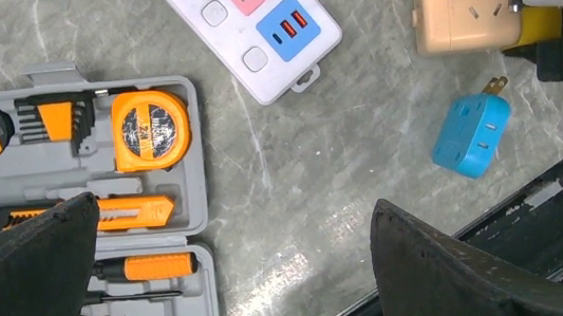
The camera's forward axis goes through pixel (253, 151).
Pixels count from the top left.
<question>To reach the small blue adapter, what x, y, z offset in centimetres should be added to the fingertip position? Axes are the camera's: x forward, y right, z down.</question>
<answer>(14.6, 14.9, -3.3)</answer>
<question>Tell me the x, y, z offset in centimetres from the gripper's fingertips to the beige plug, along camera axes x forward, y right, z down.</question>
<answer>(13.7, 13.9, -10.1)</answer>
